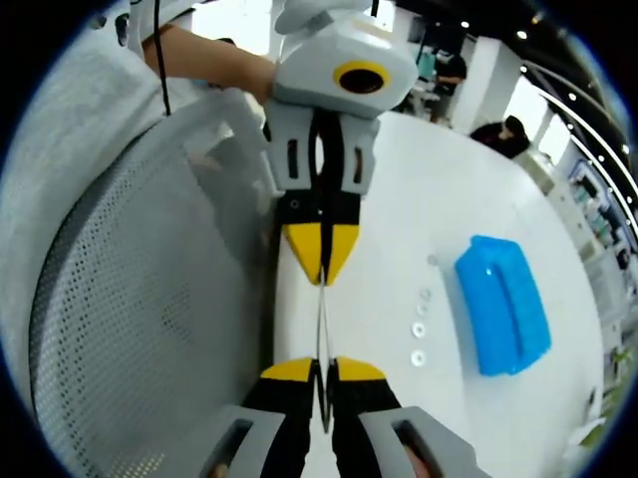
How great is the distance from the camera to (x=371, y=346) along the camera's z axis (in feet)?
0.60

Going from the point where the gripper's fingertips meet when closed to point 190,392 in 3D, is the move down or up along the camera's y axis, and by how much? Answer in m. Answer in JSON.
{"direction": "down", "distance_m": 0.038}

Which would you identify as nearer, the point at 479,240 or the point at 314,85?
the point at 314,85

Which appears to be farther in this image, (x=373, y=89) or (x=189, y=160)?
(x=189, y=160)

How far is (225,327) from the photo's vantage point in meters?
0.17

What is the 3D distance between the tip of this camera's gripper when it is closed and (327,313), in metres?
0.07

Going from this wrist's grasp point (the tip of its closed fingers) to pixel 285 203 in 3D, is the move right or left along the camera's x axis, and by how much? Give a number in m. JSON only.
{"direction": "left", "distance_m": 0.026}

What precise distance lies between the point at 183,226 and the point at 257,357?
139 millimetres

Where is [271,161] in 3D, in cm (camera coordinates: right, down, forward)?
(-3.0, -5.6, 11.8)

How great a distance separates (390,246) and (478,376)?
20.0cm

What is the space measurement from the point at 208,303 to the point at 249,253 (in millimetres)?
80

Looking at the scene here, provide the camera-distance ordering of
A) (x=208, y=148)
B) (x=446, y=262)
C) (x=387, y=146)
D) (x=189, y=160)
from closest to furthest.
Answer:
(x=189, y=160)
(x=208, y=148)
(x=446, y=262)
(x=387, y=146)

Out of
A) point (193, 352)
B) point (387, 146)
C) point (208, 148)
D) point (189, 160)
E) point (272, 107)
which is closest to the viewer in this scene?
point (272, 107)

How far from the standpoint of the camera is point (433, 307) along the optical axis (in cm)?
21.0

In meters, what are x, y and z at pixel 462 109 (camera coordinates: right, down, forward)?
(2.513, -2.609, 2.487)

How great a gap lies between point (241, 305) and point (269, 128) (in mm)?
159

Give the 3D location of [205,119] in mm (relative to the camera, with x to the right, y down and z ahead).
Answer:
(-129, -151, 176)

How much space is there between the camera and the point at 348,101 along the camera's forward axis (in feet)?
0.33

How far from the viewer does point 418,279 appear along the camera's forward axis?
229mm

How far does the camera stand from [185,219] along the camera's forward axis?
0.512 ft

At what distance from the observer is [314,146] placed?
0.13m

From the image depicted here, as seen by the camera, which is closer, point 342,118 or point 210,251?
point 342,118

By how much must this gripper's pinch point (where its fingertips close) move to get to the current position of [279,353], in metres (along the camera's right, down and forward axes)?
(-0.041, 0.025, 0.045)

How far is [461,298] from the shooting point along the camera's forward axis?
219mm

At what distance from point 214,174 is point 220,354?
17.7cm

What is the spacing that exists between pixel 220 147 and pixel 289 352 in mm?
228

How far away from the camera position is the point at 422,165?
1.266 ft
